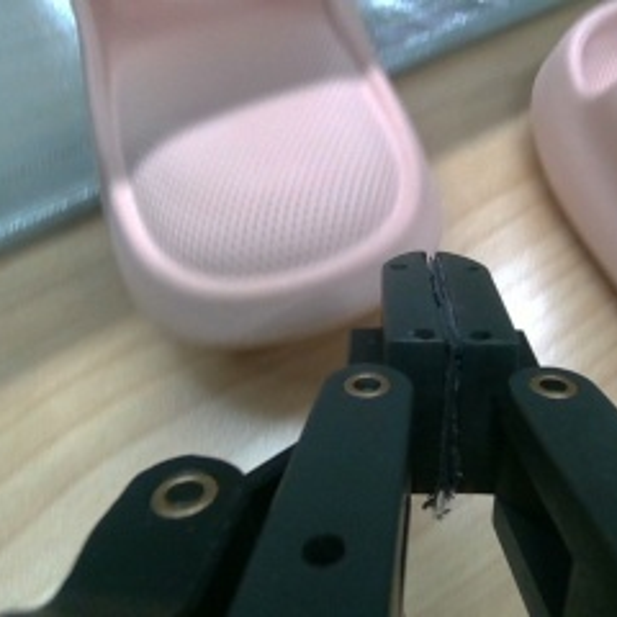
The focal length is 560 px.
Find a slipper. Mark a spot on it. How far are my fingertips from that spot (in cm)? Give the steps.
Where the fingertips would meet: at (417, 284), depth ≈ 10.8 cm
Slipper: at (266, 183), depth ≈ 13.7 cm
Forward = object depth − fingertip depth = 13.7 − 10.8 = 2.9 cm
Right of the fingertips ≈ -3.6 cm
Down from the fingertips ≈ -2.6 cm
Total distance = √(forward² + right² + down²) = √(2.9² + (-3.6)² + (-2.6)²) = 5.3 cm
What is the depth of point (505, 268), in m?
0.18
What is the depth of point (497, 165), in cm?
20.3
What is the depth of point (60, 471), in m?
0.14
